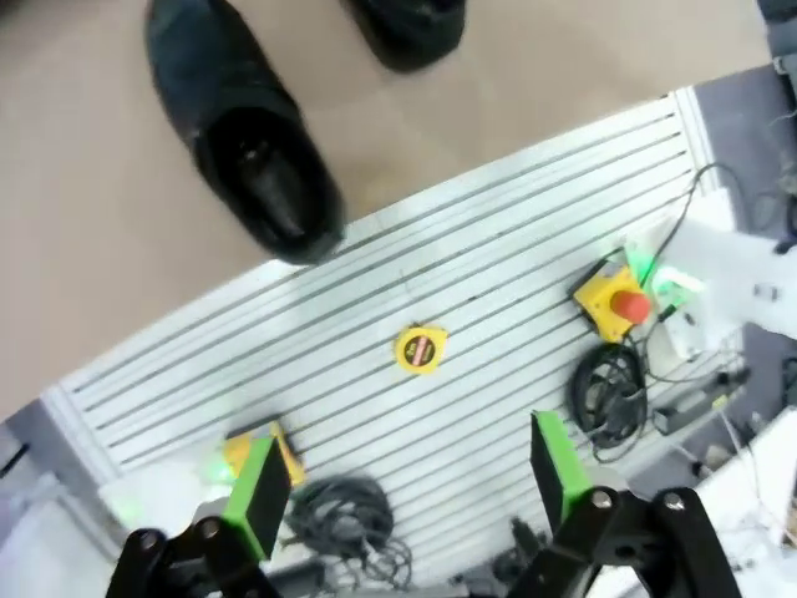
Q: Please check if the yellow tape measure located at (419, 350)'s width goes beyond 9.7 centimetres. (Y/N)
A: N
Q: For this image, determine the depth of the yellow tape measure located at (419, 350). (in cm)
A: approx. 54.0 centimetres
